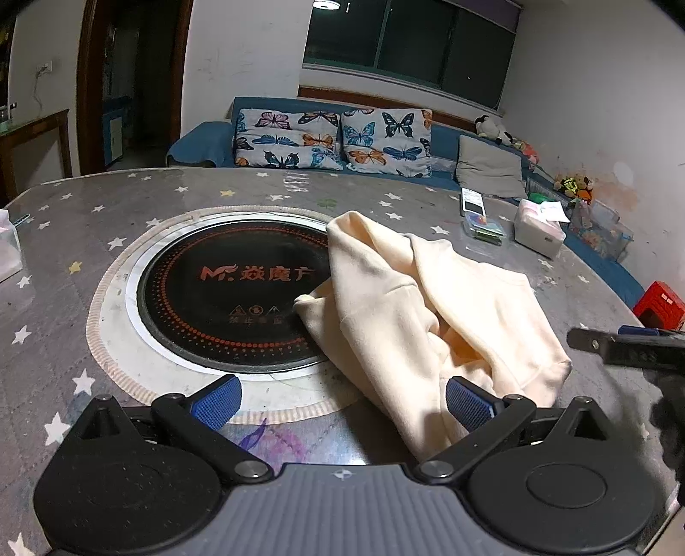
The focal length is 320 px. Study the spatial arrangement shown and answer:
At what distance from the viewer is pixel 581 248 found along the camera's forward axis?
4.963 feet

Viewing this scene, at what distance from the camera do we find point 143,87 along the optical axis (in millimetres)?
2417

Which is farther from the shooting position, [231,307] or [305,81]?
[305,81]

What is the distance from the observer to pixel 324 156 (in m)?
1.643

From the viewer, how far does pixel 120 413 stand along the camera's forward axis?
7.2 cm

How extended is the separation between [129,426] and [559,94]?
122.57 inches

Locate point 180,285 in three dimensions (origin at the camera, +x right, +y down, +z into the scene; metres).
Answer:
(-0.153, -0.015, 0.270)

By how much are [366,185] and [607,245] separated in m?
1.880

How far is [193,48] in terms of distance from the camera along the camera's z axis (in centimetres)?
135.2

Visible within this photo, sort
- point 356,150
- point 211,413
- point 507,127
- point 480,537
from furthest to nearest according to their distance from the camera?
point 507,127, point 356,150, point 211,413, point 480,537

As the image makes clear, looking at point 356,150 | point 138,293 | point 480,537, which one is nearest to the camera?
point 480,537

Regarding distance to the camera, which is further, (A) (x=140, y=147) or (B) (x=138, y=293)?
(A) (x=140, y=147)

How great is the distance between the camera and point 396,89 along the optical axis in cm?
219.5

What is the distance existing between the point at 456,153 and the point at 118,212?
7.315 feet

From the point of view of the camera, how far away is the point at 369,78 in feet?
6.902

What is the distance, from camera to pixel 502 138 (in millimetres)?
2083

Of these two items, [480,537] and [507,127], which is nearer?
[480,537]

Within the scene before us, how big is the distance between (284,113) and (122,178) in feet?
4.882

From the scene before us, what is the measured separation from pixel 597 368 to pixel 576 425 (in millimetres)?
283

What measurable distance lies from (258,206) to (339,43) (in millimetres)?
2621

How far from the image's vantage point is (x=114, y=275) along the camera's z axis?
259mm

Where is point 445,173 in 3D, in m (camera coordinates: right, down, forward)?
(0.715, -0.904, 2.065)

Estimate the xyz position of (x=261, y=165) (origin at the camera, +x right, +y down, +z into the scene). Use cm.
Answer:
(-43.2, -70.1, 150.7)
